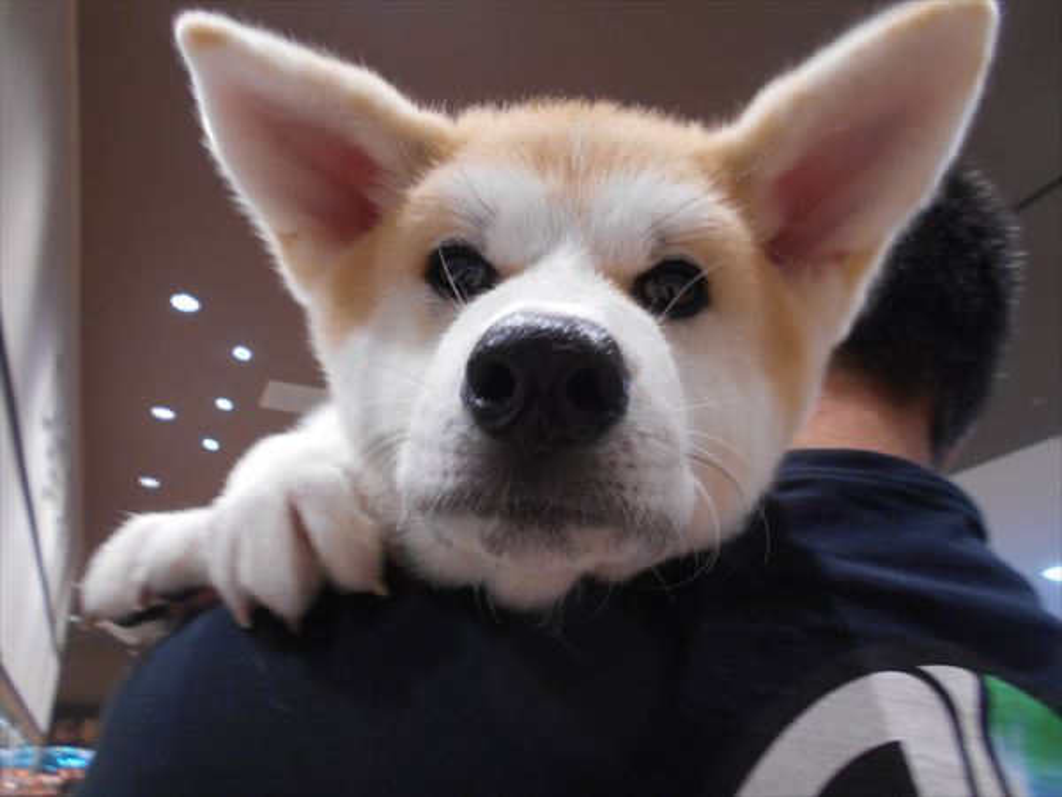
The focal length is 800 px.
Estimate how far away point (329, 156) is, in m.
0.267
